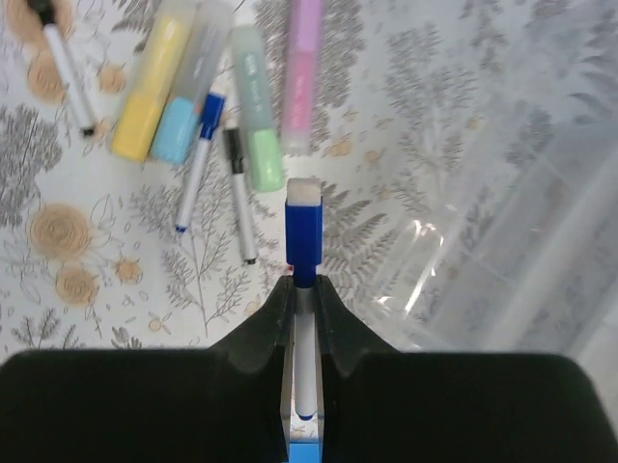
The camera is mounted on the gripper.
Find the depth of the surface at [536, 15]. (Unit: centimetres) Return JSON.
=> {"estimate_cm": 32.0}
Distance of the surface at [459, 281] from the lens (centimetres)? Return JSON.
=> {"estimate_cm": 34.7}
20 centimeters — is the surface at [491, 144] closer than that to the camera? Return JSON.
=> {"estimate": false}
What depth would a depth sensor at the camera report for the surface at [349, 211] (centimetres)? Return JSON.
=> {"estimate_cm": 31.5}
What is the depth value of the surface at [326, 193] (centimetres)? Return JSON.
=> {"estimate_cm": 30.9}
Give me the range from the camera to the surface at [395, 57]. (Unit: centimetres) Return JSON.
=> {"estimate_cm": 30.2}
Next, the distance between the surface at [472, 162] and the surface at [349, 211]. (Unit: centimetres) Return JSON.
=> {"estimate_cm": 12.0}
